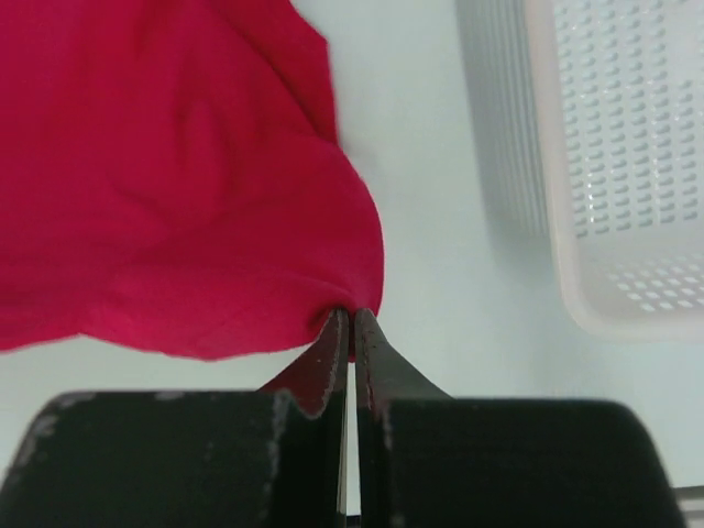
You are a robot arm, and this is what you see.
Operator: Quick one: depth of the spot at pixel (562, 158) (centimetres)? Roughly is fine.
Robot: 23 cm or so.
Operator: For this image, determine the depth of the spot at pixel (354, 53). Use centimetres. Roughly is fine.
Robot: 32 cm or so.
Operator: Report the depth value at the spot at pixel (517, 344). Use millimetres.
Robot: I'd say 353 mm.
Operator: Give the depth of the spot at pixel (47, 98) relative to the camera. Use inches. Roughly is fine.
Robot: Roughly 14 in from the viewpoint.
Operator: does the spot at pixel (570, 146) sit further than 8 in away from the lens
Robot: yes
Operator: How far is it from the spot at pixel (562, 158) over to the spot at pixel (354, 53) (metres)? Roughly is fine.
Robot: They're about 0.18 m apart.
